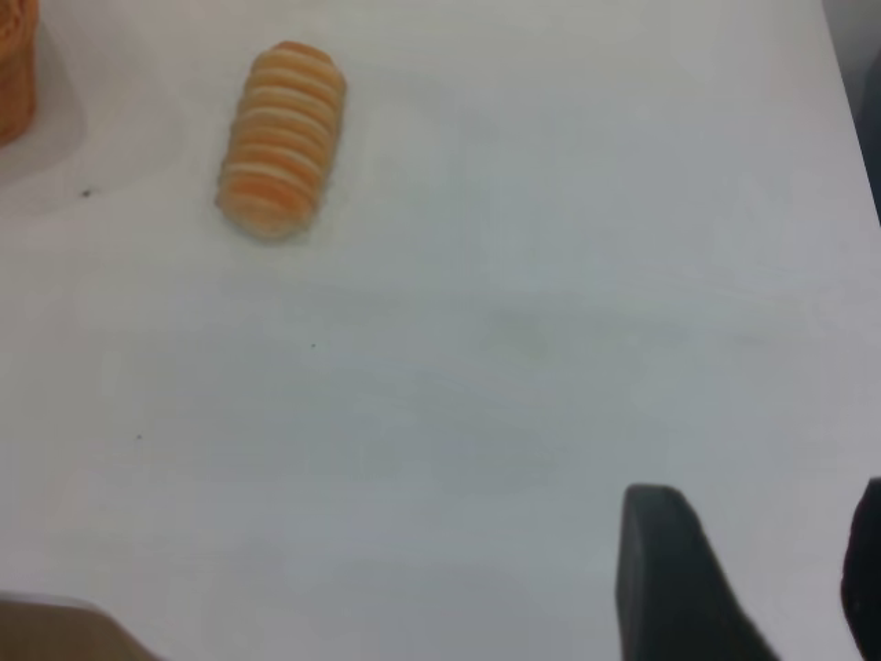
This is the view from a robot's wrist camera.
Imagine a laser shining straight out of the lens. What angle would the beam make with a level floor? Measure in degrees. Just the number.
59

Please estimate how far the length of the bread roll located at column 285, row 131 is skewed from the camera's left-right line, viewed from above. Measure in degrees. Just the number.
85

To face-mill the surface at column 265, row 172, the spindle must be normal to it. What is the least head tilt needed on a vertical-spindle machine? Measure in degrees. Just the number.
9

